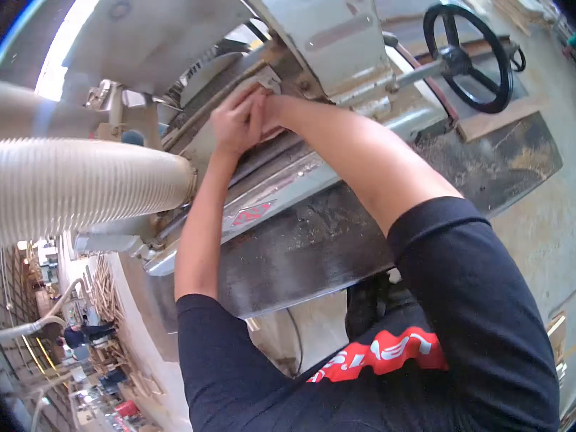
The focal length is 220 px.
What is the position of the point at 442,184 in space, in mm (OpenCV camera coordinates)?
(117, -25, 139)

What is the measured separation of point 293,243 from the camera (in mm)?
580

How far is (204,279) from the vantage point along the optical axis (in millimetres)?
286

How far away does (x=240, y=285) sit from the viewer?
65.3 centimetres

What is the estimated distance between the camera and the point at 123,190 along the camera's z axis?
0.328 metres

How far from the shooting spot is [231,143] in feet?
1.127

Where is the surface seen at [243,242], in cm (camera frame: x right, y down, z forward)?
(-13.1, 7.8, 64.5)

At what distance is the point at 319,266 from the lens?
1.816ft

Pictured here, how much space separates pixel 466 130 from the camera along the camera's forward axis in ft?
1.199

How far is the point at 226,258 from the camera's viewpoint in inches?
26.62

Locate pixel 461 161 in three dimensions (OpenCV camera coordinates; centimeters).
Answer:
(41.2, -13.8, 39.6)

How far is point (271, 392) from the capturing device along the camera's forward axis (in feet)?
0.602
